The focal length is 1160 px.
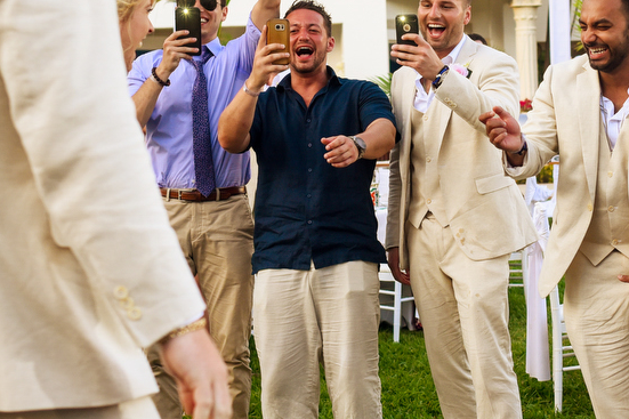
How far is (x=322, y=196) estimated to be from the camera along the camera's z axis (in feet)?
16.1

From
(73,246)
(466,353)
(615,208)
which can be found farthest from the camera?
(466,353)

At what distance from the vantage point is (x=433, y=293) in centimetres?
490

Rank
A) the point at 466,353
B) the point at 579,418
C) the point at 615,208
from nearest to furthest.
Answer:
the point at 615,208, the point at 466,353, the point at 579,418

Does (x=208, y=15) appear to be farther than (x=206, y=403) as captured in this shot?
Yes

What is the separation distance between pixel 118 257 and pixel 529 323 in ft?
17.8

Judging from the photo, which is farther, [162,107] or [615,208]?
[162,107]

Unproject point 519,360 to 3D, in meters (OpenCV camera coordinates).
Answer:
(1.44, 1.06, 8.06)

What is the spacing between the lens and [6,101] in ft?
6.59

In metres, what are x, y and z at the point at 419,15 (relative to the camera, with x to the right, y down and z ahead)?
(0.43, -0.80, 4.73)

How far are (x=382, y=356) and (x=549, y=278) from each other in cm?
412

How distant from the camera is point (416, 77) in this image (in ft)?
16.4

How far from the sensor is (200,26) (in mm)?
4986

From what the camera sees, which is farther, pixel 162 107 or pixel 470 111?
pixel 162 107

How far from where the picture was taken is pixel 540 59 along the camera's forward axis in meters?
25.4

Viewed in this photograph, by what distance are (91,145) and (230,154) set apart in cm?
350

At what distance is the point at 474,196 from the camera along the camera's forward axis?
15.4 ft

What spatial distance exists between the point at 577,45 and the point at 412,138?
78.7ft

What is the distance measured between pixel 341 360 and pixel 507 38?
2074cm

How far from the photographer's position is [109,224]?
74.8 inches

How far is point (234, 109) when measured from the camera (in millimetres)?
4825

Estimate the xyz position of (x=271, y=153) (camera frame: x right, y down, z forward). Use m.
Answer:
(-0.18, -0.24, 5.04)

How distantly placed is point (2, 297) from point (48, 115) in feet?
1.06
